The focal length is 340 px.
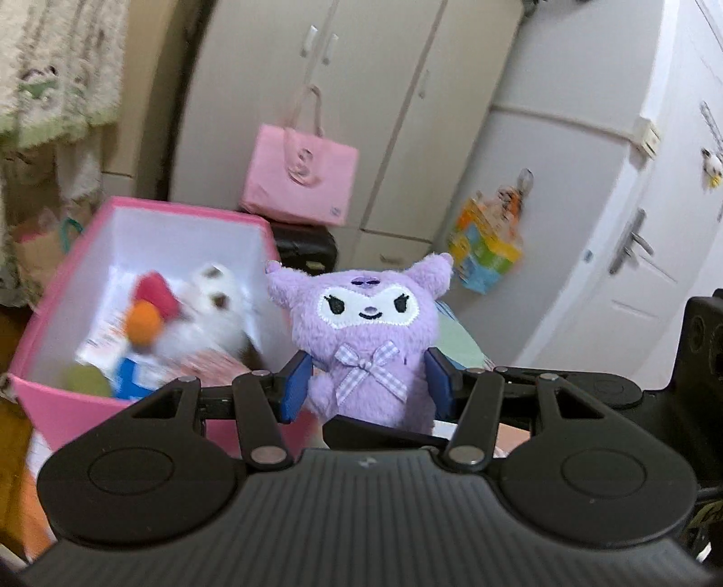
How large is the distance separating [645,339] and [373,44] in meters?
1.619

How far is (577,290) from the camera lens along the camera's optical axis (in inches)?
32.99

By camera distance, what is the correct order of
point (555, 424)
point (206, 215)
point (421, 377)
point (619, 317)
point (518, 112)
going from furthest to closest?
point (518, 112)
point (619, 317)
point (206, 215)
point (421, 377)
point (555, 424)

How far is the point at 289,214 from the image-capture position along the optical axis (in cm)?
96.8

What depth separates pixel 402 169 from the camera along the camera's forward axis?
1.195 metres

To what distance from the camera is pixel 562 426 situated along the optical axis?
6.4 centimetres

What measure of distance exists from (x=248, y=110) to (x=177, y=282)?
2.386 feet

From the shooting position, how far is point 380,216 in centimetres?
127.2

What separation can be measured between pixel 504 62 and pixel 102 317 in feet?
4.788

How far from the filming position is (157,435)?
0.060 metres

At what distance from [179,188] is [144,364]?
0.871 m

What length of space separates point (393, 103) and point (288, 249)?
612 millimetres

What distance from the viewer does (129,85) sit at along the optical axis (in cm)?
77.2

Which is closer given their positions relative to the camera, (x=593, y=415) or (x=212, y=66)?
(x=593, y=415)

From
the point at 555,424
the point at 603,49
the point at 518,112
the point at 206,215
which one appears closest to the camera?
the point at 555,424

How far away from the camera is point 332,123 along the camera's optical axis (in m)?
1.013

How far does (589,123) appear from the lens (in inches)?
29.93

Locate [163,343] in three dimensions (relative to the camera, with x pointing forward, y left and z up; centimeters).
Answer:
(26.9, 18.6, -6.0)

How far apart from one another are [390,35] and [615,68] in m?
0.730

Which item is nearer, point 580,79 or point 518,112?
point 580,79

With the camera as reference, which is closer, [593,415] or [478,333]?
[593,415]

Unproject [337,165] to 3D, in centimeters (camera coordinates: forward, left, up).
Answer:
(99.7, 8.5, 34.8)

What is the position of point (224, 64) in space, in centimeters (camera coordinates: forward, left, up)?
(78.9, 41.7, 63.7)
